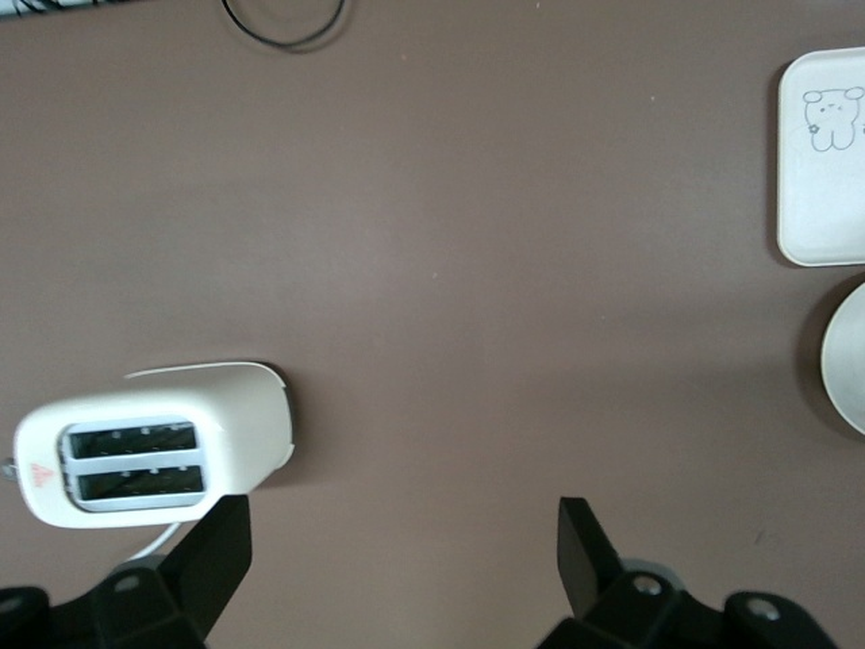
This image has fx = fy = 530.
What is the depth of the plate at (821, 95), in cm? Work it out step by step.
True span ~ 22.4 cm
Opposite edges: (821, 52), (821, 265)
Span in the image = 265 - 52 = 213 px
Depth = focal length * true span / span in the image = 530 * 22.4 / 213 = 55.7 cm
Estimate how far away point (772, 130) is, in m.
0.566
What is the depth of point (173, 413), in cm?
48.4
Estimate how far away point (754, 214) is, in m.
0.575
